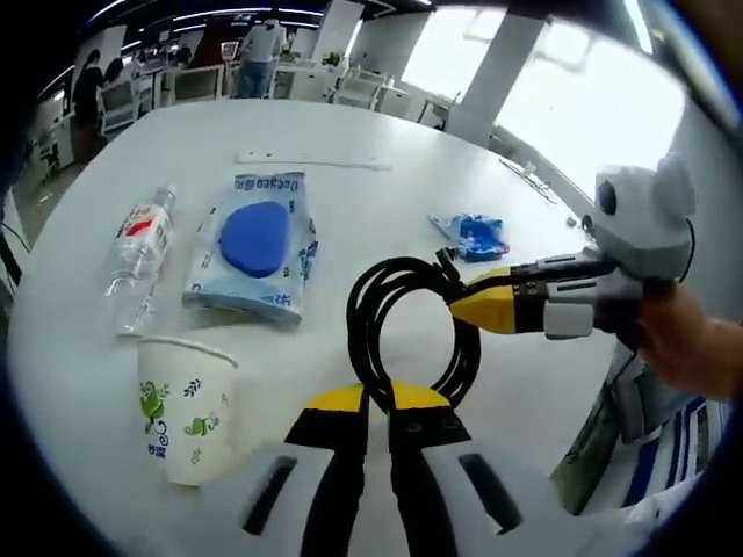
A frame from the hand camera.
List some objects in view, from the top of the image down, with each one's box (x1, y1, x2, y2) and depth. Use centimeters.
1. office chair: [333, 70, 387, 110]; 223.9 cm
2. blue wet wipes pack: [182, 172, 317, 324]; 22.2 cm
3. blue plastic wrapper: [430, 214, 510, 262]; 37.8 cm

